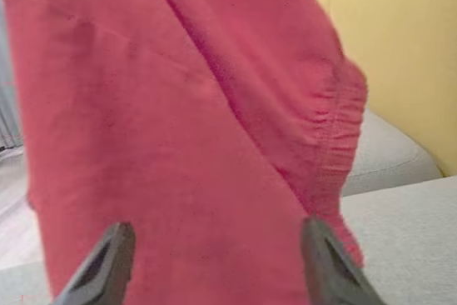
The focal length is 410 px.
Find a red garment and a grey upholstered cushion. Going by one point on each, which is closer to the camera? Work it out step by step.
Red garment: pixel (193, 86), depth ≈ 16.2 cm
Grey upholstered cushion: pixel (393, 161), depth ≈ 62.6 cm
Comparison: 16.2 < 62.6
Closer to the camera: red garment
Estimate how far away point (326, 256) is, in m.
0.094
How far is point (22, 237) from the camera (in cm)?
168.4
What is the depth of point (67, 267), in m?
0.167
